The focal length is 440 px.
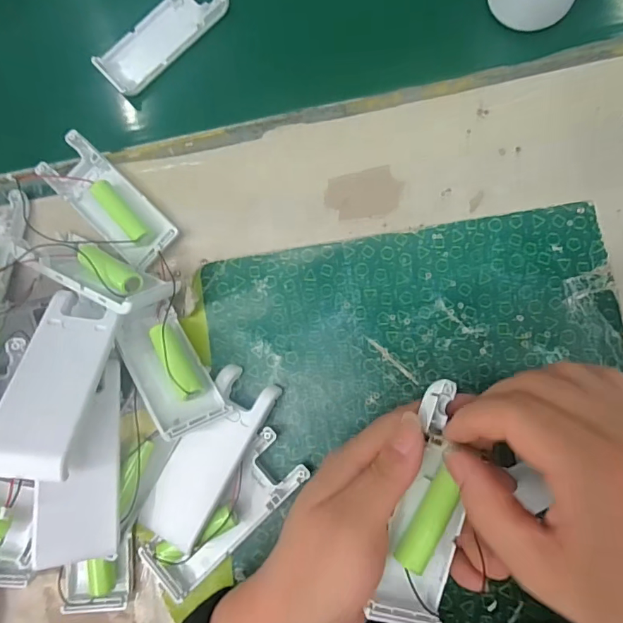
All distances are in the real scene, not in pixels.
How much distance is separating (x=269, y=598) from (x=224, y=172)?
0.819ft

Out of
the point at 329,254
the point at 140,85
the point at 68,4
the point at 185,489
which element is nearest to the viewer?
the point at 185,489

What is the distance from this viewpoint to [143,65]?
332 mm

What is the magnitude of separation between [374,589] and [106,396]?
0.552 feet

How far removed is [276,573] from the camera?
18.6cm

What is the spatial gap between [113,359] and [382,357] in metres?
0.157

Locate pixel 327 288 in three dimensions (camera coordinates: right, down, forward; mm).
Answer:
(10, -15, 278)

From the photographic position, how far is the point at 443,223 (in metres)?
0.275

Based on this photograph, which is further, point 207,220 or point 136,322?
point 207,220

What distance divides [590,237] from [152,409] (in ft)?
0.913

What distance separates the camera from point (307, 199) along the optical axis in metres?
0.289

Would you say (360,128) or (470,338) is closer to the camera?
(470,338)

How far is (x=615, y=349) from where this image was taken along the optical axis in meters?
0.247

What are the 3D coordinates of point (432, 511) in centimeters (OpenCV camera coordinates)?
(5.3, 8.8, 18.9)

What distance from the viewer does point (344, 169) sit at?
0.289 m

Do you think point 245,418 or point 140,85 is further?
point 140,85

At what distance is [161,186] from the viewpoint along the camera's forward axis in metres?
0.305

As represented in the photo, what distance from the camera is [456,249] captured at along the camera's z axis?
27.2 cm

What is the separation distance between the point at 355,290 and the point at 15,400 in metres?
0.191

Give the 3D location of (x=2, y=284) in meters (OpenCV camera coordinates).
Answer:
(-0.203, -0.017, 0.296)

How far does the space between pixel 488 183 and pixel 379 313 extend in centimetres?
10.8

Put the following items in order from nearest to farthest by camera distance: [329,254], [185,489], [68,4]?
[185,489], [329,254], [68,4]

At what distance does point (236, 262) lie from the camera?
0.288 meters
